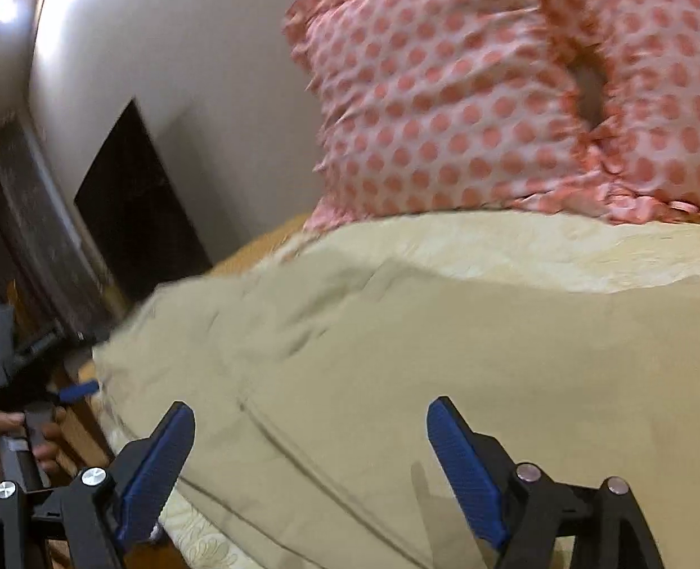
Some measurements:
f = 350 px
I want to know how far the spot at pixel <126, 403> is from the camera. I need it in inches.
Its depth is about 11 in.
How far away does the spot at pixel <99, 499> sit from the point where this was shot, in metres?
Around 0.05 m.
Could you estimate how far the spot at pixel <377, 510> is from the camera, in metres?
Somewhere near 0.13 m.
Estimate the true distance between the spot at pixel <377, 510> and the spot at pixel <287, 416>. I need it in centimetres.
~9 cm
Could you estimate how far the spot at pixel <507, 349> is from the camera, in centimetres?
The camera is 19 cm from the spot at pixel <507, 349>.
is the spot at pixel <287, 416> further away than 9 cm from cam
yes
